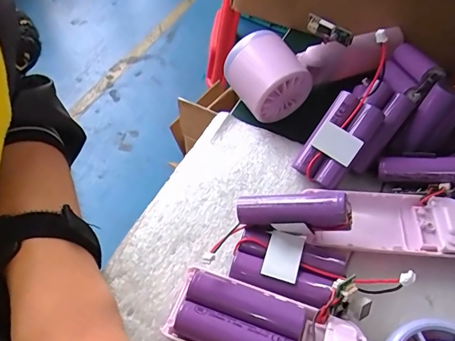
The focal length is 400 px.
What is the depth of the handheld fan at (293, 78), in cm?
34.4
